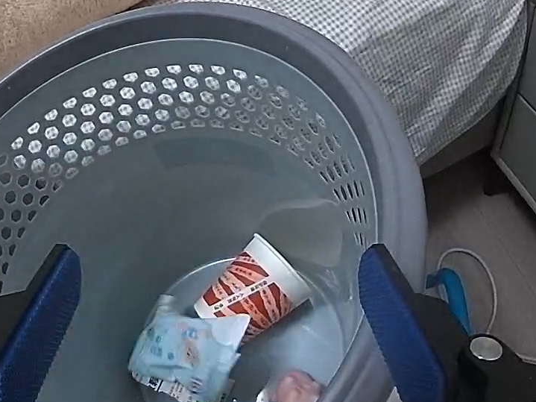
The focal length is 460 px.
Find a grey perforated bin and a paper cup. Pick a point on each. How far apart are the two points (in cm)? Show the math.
Grey perforated bin: at (165, 136), depth ≈ 31.6 cm
Paper cup: at (260, 284), depth ≈ 34.6 cm
Offset across the image ≈ 13.4 cm
Depth offset = 34.6 - 31.6 = 3.0 cm
Distance = √(offset across the image² + depth offset²) = √(13.4² + 3.0²) = 13.7 cm
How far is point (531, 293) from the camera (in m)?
0.606
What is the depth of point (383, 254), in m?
0.108
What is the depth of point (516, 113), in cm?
57.0
